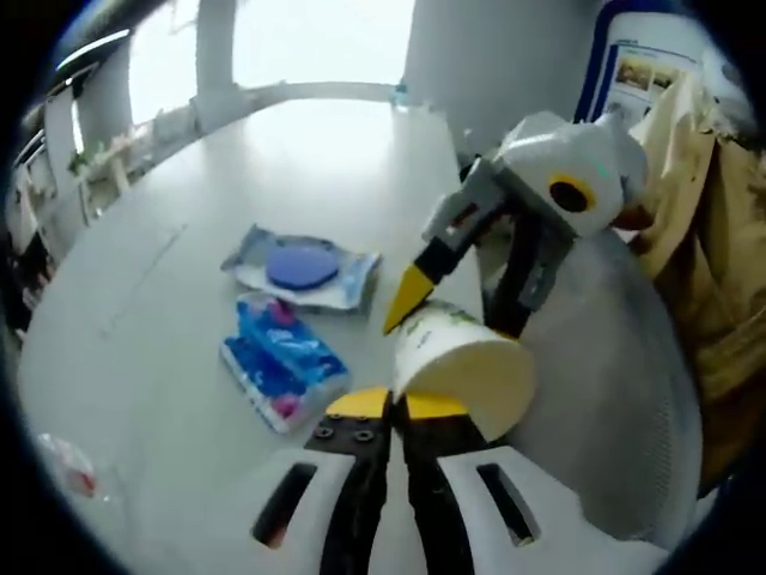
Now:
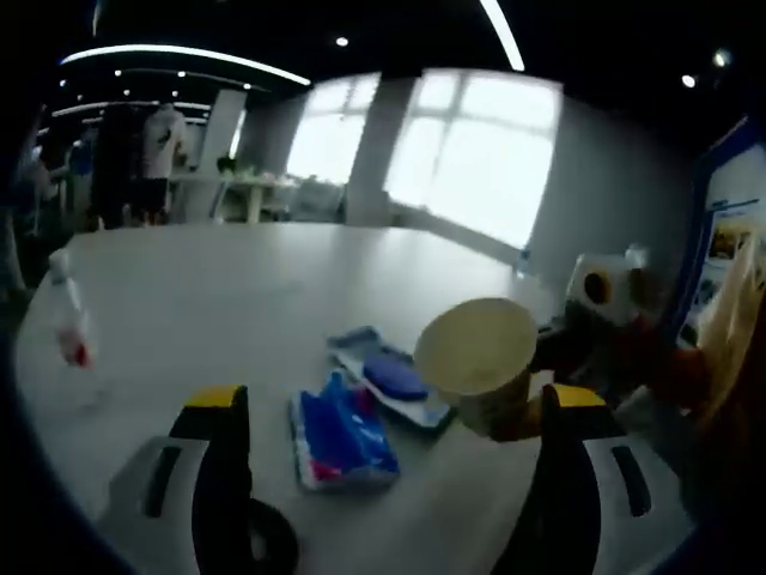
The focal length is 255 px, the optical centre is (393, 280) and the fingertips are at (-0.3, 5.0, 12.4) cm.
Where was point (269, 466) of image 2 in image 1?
[242, 431]
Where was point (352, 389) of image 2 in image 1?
[265, 308]
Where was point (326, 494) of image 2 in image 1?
[301, 427]
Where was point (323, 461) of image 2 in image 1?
[280, 397]
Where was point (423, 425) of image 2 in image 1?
[346, 307]
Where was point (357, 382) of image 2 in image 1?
[265, 297]
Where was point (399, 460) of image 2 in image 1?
[341, 356]
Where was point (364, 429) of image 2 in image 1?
[295, 343]
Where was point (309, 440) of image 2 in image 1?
[257, 384]
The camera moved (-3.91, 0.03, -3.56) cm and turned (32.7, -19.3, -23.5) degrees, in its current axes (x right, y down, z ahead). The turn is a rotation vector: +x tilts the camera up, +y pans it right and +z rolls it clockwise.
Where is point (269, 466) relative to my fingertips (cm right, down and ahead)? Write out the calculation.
Match in image 1: (242, 431)
Lens distortion: too large to triangulate
Depth by eye ≈ 17.6 cm
Right of the camera ≈ -12.0 cm
Down from the camera ≈ 18.1 cm
Offset = (right, down, depth) - fingertips = (-12.0, 18.1, 17.6) - (-0.3, 5.0, 12.4) = (-11.7, 13.1, 5.2) cm
Between the fingers? no
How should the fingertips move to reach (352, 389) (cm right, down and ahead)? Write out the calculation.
Match in image 1: (265, 308)
Lens distortion: too large to triangulate
Depth by eye ≈ 28.3 cm
Right of the camera ≈ -4.9 cm
Down from the camera ≈ 13.1 cm
Offset = (right, down, depth) - fingertips = (-4.9, 13.1, 28.3) - (-0.3, 5.0, 12.4) = (-4.6, 8.1, 15.9) cm
Between the fingers? no
